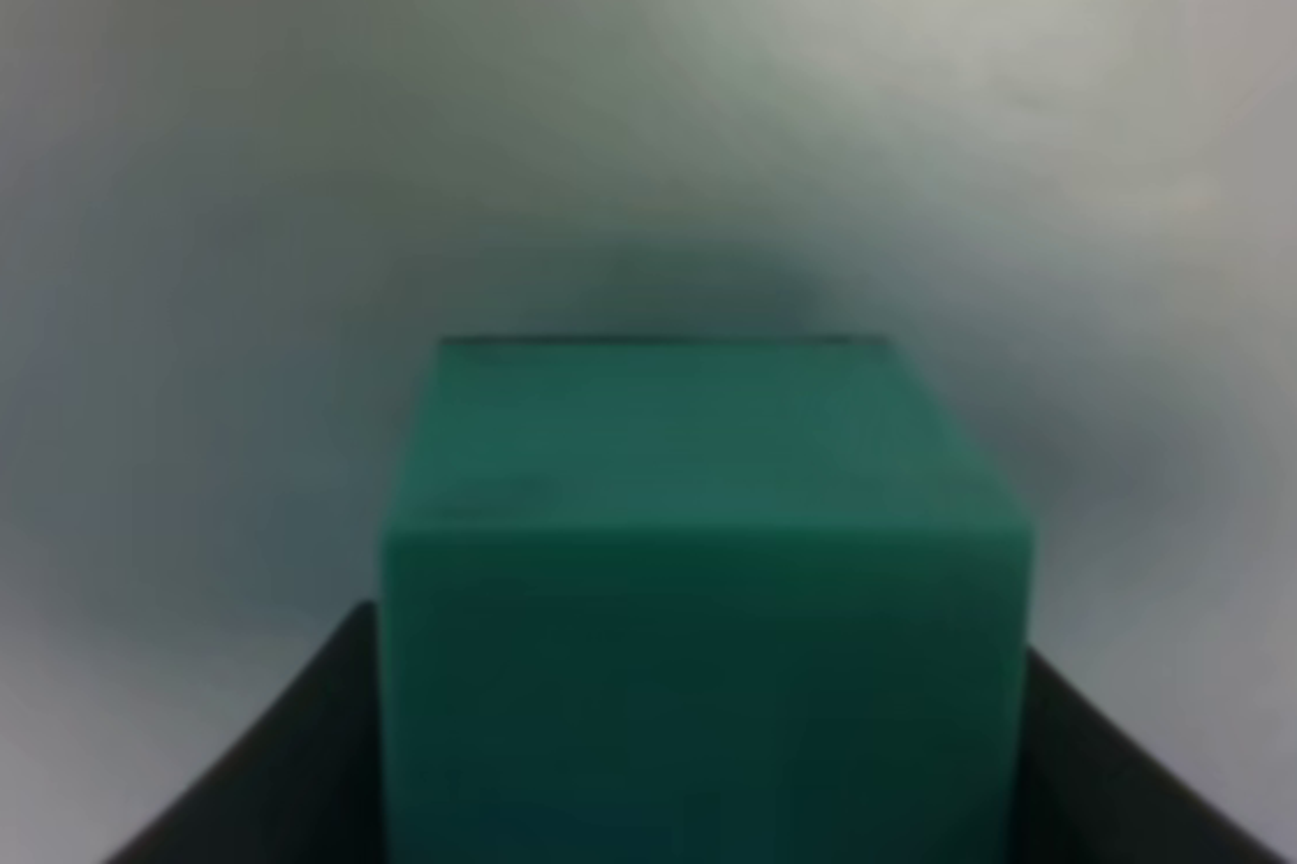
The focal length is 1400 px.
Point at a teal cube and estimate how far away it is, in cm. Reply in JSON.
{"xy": [705, 610], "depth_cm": 8.9}
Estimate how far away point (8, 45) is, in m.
0.129
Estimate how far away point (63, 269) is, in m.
0.137
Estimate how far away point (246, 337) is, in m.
0.140
